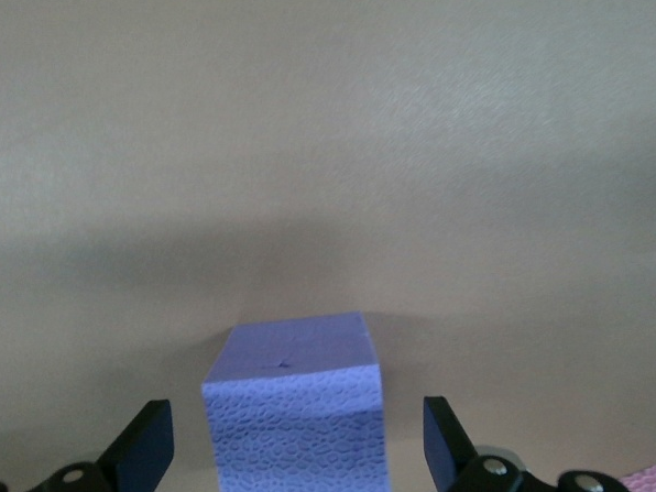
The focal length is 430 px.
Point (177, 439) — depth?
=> 0.205 meters
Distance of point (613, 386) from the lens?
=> 0.207 meters
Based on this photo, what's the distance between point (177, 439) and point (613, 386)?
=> 0.215 meters
